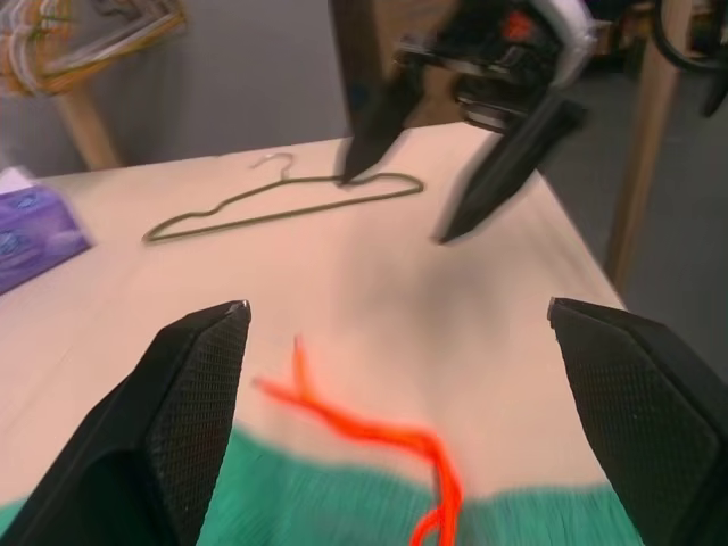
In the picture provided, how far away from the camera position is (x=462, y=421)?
0.705 ft

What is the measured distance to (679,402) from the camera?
6.3cm

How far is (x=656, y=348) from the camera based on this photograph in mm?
71

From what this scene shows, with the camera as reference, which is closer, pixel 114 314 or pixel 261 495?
pixel 261 495

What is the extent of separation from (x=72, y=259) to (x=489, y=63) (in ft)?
1.403

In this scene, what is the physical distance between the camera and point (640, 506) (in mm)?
72

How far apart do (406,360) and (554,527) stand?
0.366 feet

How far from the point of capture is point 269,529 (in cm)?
17.8

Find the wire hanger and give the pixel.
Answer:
(286, 206)

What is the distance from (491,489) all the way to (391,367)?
86 millimetres

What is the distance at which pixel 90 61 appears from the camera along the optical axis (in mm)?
536

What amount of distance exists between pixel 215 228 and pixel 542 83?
0.327m

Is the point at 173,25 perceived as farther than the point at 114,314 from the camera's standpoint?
Yes

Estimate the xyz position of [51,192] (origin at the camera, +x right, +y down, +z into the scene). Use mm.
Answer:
(-300, -78, 425)

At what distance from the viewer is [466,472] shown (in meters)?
0.193

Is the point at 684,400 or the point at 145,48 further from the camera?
the point at 145,48

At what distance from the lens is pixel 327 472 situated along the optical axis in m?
0.201

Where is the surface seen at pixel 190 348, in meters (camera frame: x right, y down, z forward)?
(-0.029, 0.013, 0.074)
